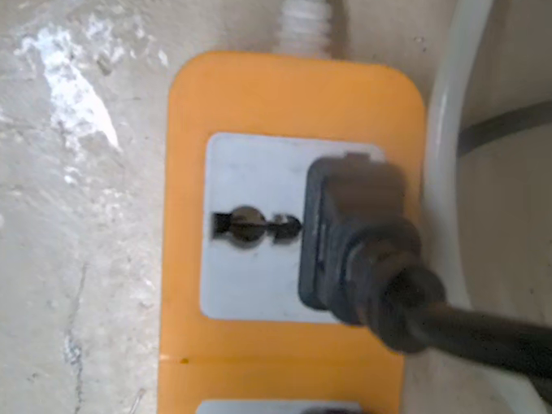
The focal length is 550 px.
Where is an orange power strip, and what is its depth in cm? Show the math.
Position in the image: (266, 94)
Endpoints: (160, 358), (401, 367)
Size in the image = √((401 − 160)² + (367 − 358)²) = 241 px
Real size ≈ 4.7 cm
Depth = focal length × real size ÷ size in the image = 550 × 4.7 ÷ 241 = 10.7 cm
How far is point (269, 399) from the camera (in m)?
0.109
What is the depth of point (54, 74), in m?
0.125
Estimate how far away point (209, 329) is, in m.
0.105
